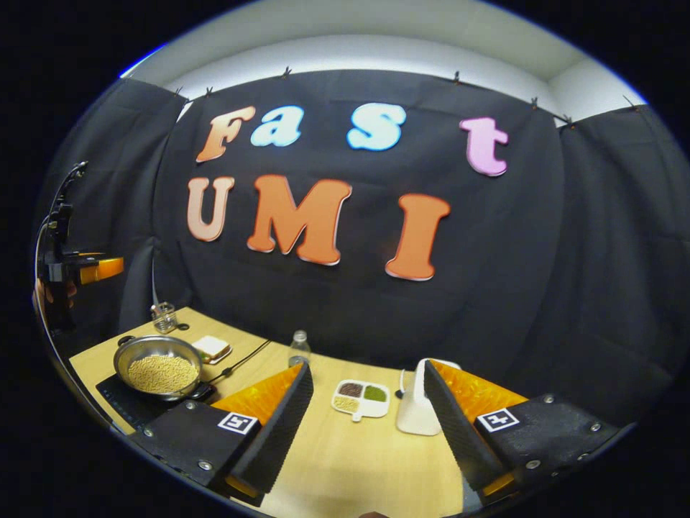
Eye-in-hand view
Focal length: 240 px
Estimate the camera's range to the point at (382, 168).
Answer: 74.1 centimeters
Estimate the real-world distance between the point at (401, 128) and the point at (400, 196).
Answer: 28.4 centimeters
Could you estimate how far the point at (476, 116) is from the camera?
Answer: 60.6 centimeters
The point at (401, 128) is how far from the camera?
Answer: 68.8 centimeters
